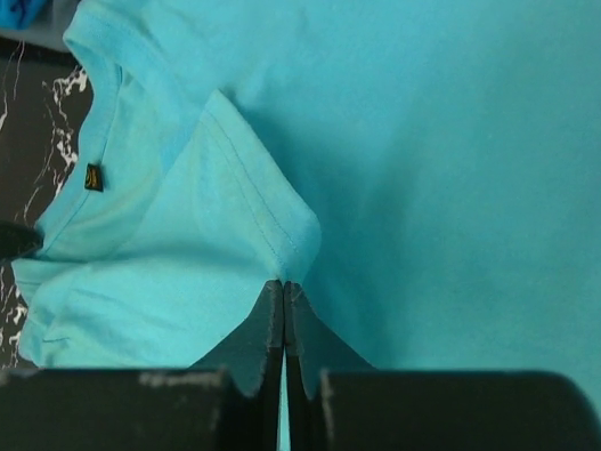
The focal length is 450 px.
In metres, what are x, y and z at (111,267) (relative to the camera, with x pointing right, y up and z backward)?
(-0.103, -0.023, -0.238)

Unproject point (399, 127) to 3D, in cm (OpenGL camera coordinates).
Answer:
(4.1, 4.0, -18.5)

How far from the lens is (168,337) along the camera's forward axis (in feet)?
0.725

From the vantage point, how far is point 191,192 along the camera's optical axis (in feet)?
0.729

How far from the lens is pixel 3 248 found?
0.276 meters

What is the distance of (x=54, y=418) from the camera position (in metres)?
0.031

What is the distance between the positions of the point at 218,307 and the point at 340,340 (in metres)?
0.120

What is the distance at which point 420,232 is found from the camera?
181 mm

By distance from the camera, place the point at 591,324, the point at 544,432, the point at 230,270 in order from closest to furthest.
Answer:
the point at 544,432, the point at 591,324, the point at 230,270

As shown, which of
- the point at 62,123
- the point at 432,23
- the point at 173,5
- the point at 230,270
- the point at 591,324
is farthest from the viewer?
the point at 62,123

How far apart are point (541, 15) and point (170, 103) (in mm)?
172

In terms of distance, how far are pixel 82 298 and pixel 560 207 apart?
9.35 inches

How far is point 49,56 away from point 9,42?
0.052 m

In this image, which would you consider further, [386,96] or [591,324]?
[386,96]

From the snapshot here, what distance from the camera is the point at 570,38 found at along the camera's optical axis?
157 millimetres

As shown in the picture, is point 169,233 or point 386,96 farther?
point 169,233

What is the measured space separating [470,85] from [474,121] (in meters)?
0.014

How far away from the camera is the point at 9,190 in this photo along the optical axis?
0.326 m

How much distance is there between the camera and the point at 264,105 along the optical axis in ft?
0.692

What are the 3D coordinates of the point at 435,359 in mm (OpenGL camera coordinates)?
(54, -53, -178)

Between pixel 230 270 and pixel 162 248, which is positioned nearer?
pixel 230 270

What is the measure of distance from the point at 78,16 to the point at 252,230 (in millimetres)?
150

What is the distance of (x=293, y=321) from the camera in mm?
107
